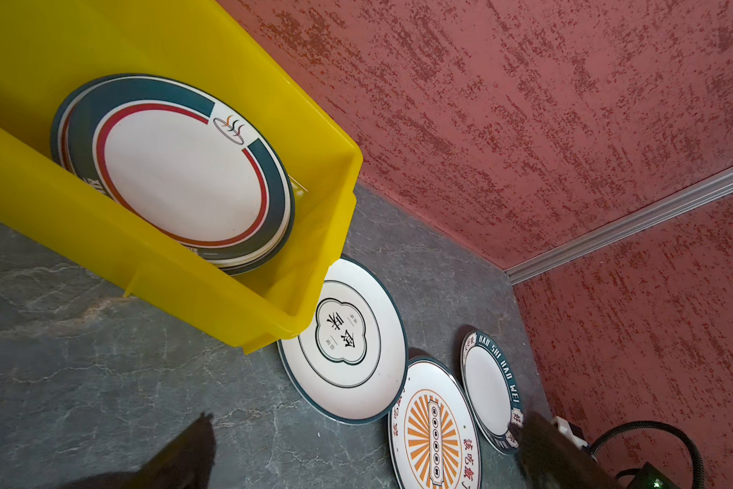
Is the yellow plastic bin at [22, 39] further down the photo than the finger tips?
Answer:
No.
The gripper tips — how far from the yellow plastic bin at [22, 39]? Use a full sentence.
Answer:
The Euclidean distance from the gripper fingertips to the yellow plastic bin is 39.3 cm.
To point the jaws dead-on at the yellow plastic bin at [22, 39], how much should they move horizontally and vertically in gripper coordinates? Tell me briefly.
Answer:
It's 28.2 cm left and 12.1 cm up.
